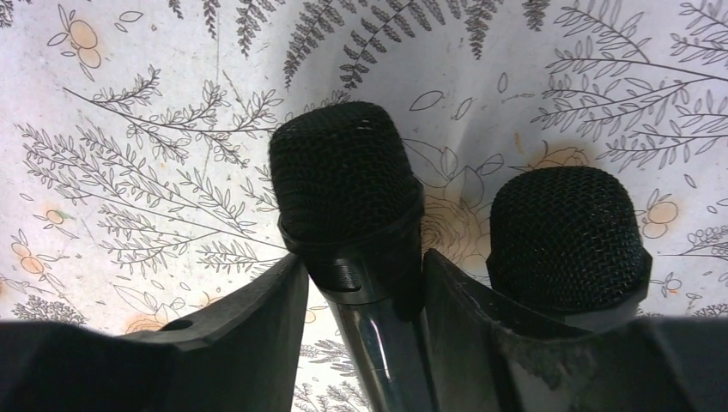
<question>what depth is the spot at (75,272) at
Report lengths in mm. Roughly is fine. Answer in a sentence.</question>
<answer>Measured from the camera, the spot at (75,272) is 195 millimeters away.</answer>
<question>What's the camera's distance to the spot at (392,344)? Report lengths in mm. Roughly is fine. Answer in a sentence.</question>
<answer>The estimated depth of the spot at (392,344) from the camera is 128 millimeters.</answer>
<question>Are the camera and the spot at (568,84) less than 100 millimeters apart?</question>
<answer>No</answer>
